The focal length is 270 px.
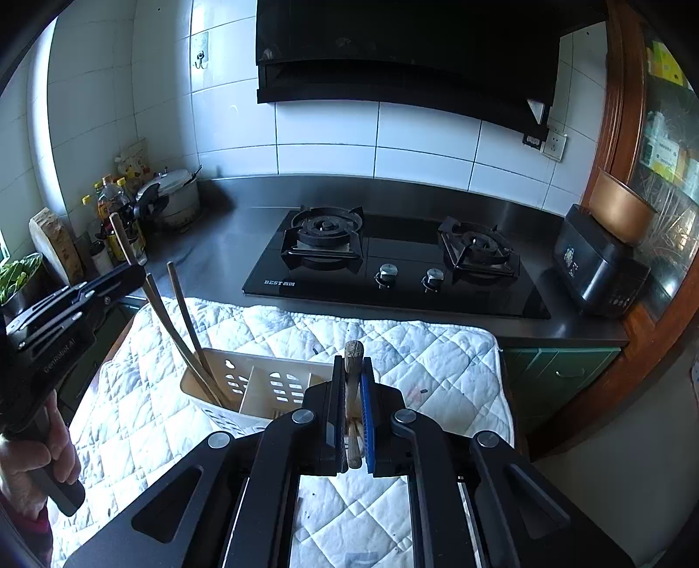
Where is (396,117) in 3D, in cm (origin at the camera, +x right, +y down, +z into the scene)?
(14.9, -55.3, 68.5)

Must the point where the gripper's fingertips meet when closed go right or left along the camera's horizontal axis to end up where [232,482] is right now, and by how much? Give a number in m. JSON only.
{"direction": "left", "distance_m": 0.033}

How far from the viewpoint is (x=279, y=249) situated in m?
0.695

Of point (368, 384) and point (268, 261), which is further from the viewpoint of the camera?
point (268, 261)

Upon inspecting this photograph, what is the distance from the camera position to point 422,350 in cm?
44.1

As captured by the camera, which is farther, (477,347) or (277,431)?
(477,347)

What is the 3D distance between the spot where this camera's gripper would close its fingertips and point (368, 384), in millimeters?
29

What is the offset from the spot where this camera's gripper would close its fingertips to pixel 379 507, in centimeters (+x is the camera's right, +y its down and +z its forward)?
(3.8, 22.3, 12.7)

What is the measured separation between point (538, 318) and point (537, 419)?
1.932 feet

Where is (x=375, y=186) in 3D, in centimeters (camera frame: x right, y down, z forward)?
(9.0, -36.4, 83.2)

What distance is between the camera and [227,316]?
1.594 feet

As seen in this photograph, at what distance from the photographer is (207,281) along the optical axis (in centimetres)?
59.6

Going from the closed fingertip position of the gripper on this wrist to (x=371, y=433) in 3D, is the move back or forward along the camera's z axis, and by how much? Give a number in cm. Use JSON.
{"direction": "back", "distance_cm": 5.2}

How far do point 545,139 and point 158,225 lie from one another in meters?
1.329

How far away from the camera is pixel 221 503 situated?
0.155 ft

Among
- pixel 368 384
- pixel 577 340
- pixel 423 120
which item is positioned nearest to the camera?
pixel 368 384

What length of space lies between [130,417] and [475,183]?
110.4cm

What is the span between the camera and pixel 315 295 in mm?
572

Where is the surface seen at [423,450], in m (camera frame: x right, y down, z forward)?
(0.021, 0.042, 0.064)

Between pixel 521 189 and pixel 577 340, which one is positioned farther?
pixel 521 189

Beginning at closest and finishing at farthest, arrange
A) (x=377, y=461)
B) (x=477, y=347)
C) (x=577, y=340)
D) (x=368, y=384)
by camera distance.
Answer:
(x=377, y=461)
(x=368, y=384)
(x=477, y=347)
(x=577, y=340)

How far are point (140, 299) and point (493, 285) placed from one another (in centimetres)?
91.2

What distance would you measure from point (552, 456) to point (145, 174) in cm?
219.3

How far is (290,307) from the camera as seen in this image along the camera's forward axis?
1.772ft

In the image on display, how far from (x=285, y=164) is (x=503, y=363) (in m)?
0.864

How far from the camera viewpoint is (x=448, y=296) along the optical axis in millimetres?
584

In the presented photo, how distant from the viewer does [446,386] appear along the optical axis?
389 millimetres
